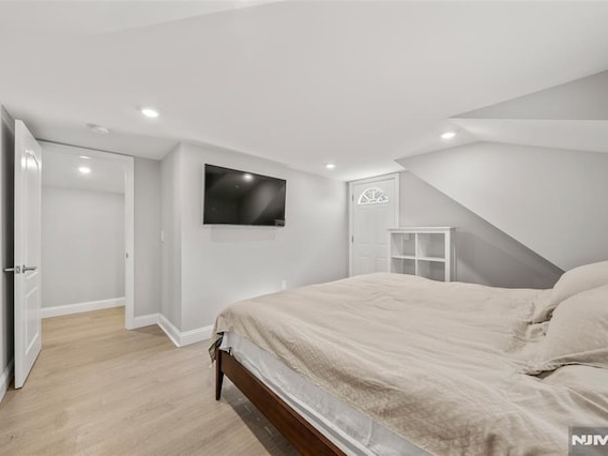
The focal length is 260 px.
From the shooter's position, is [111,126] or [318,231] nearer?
[111,126]

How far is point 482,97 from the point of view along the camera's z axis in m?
1.89

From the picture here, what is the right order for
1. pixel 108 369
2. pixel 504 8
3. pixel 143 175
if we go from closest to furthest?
pixel 504 8 < pixel 108 369 < pixel 143 175

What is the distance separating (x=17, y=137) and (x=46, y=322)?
109 inches

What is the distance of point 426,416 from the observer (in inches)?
33.7

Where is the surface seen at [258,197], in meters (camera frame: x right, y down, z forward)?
(-0.62, -0.41, 3.39)

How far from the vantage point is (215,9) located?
1105 mm

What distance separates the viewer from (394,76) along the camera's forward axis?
1.62 m

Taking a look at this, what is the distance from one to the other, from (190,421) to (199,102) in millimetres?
2231

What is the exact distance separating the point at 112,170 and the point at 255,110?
2689 mm

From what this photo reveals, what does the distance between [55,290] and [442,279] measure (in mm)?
5591

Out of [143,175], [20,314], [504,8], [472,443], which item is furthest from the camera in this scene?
[143,175]

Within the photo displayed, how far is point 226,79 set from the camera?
162 centimetres

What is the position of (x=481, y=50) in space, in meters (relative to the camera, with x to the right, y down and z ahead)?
(0.93, -0.94, 1.40)

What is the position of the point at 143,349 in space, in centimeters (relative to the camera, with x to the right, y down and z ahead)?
(-171, 129, 266)

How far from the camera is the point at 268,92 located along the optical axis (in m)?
1.79

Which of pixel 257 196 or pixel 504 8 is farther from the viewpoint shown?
pixel 257 196

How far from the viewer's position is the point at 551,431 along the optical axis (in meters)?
0.70

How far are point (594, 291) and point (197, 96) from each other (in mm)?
2485

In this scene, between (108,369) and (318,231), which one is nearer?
(108,369)

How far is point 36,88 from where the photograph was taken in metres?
1.66

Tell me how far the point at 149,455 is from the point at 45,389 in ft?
4.21

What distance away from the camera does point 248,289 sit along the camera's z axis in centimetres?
338
